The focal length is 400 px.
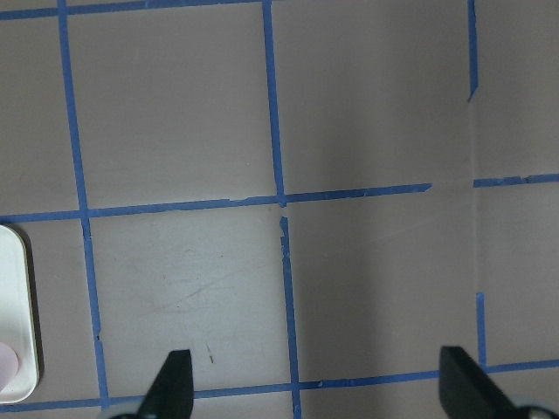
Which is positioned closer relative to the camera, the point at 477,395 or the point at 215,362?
the point at 477,395

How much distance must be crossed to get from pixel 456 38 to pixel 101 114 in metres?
0.44

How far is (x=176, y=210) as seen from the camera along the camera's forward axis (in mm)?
495

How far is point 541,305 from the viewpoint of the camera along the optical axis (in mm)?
518

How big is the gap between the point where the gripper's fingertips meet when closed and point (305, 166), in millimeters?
352

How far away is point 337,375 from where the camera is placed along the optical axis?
51.7 centimetres

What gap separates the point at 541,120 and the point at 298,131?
301 mm

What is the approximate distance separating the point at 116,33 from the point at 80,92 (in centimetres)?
8.1

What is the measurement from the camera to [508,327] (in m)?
0.52

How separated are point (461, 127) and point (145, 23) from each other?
400mm

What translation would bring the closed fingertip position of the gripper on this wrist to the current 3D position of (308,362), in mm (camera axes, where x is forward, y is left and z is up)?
(354, -21, -138)

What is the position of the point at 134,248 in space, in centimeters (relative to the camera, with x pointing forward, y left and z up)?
(49.7, 18.3, -4.9)

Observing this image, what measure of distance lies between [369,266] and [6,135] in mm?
468

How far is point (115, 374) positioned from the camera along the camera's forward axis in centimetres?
51.0

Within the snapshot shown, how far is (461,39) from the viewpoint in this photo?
0.49m

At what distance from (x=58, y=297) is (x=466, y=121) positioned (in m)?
0.55

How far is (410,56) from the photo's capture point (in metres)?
0.49

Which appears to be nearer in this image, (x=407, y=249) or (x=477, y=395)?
(x=477, y=395)

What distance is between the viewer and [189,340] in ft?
1.67

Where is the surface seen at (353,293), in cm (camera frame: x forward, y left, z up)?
(50.9, -8.8, -10.7)

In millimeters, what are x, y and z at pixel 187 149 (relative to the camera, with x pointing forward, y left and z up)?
(489, 116, 72)

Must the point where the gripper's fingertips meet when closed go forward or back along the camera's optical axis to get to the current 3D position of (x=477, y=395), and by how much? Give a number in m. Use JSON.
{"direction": "back", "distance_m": 0.043}

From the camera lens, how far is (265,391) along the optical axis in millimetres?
516

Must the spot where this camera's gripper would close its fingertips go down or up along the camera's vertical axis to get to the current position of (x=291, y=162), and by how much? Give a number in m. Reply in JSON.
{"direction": "up", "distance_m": 0.115}
